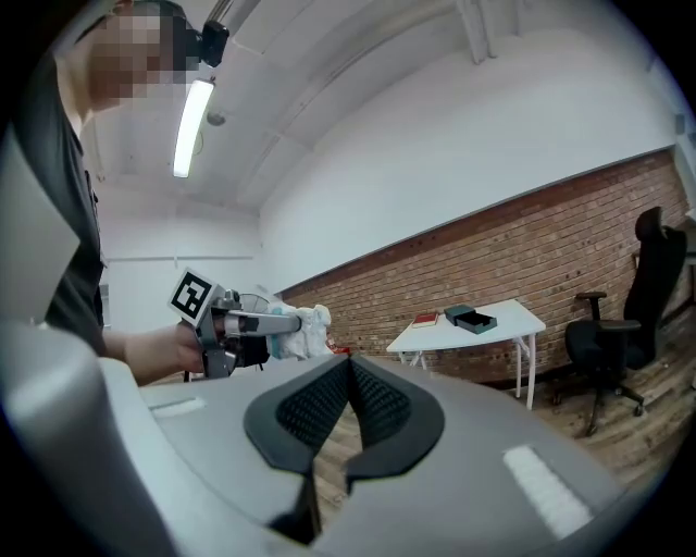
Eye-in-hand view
The direct distance between the surface at (x=361, y=171) and the surface at (x=371, y=237) works out to 2.2 feet.
Of the surface at (x=333, y=215) and the surface at (x=361, y=171), the shallower in depth is the surface at (x=361, y=171).
The estimated depth of the surface at (x=378, y=242) from the camera is 4.6 feet.
The distance separating the surface at (x=378, y=242) and the surface at (x=387, y=258) is roughly 0.6 feet.
